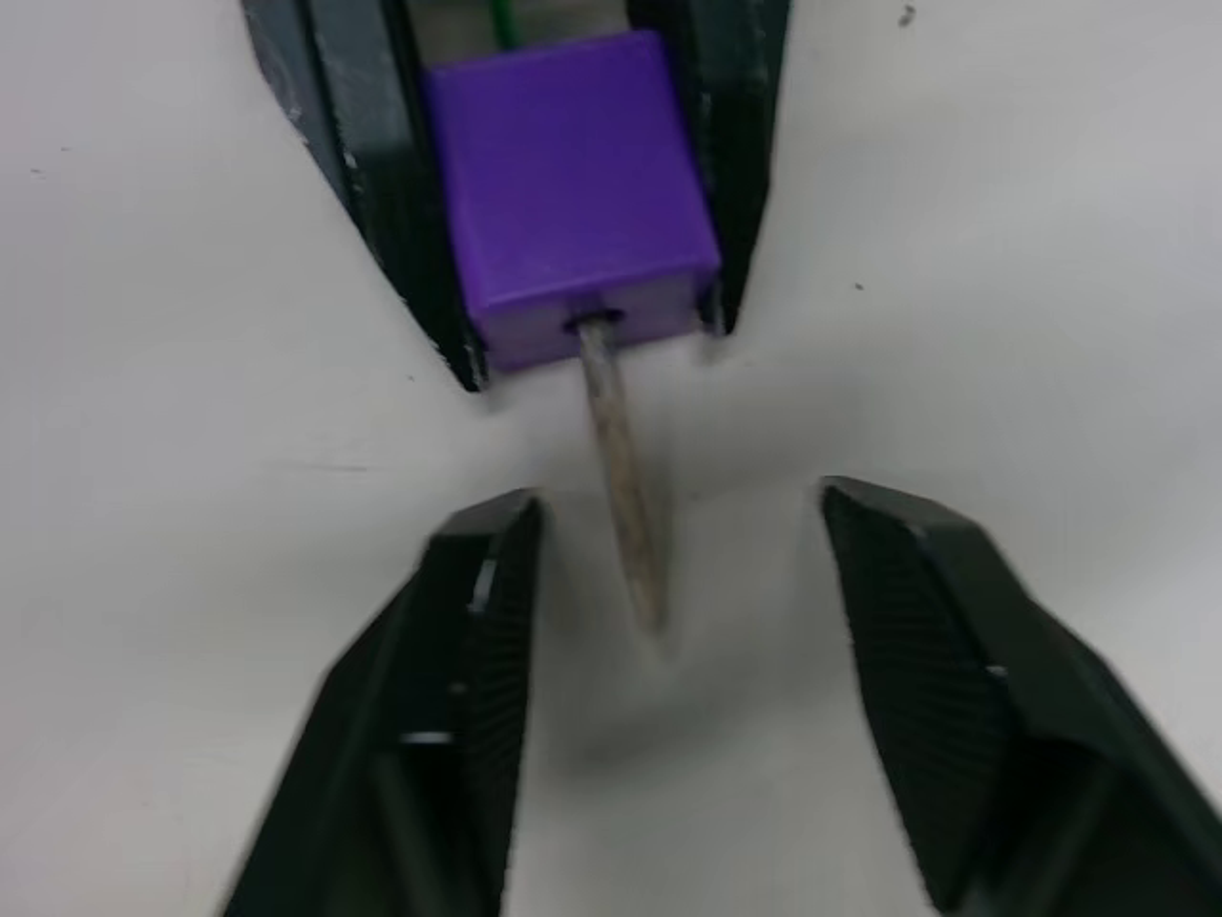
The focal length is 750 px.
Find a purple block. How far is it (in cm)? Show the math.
Pixel: (579, 218)
Edge pixels: (542, 48), (599, 309)
Span in pixels = √((599 − 542)² + (309 − 48)²) = 267 px
Real span ≈ 2.9 cm
Distance from the camera = focal length × real span / span in pixels = 750 × 2.9 / 267 = 8.1 cm
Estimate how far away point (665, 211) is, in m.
0.082
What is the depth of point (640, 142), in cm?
8.3
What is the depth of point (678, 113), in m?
0.084
